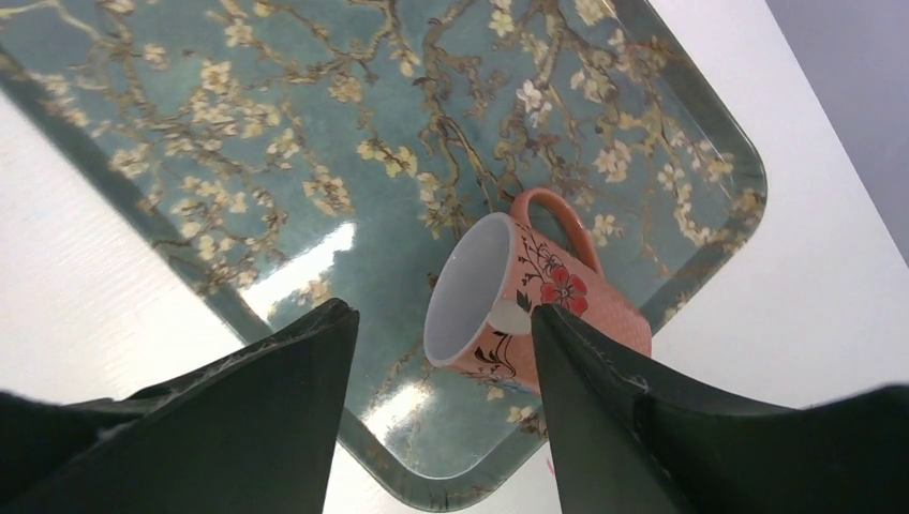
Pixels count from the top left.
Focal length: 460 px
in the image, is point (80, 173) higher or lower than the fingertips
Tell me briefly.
Point (80, 173) is higher in the image.

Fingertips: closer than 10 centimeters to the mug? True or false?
True.

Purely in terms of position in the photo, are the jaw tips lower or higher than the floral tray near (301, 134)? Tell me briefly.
The jaw tips are lower in the photo.

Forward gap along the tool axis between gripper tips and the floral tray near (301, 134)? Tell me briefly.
13.5 centimeters in the pointing direction.

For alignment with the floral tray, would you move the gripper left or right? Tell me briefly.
It's left for the floral tray.

